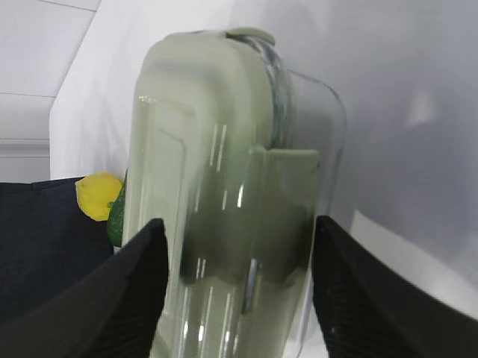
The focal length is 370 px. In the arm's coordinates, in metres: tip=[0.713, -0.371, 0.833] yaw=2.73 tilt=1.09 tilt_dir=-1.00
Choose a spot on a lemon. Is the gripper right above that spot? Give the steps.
Lemon: pixel (98, 195)
Where the gripper would land: (237, 242)
Offset right in the image ≈ -0.291 m
Offset up in the image ≈ 0.018 m
Image right, in the arm's axes = (cos(yaw), sin(yaw)) = (cos(2.73), sin(2.73)) = (-0.916, 0.400)
Image up, in the arm's axes = (-sin(yaw), cos(yaw)) = (-0.400, -0.916)
Move = offset right × image right + offset up × image up = -0.291 × (-0.916, 0.400) + 0.018 × (-0.400, -0.916) = (0.259, -0.133) m
Target = tip + move = (0.713, -0.371) + (0.259, -0.133) = (0.972, -0.504) m
Distance to move = √(0.259² + (-0.133)²) = 0.291 m
Lined up (within 0.02 m)? 0.291 ≥ 0.02, so no
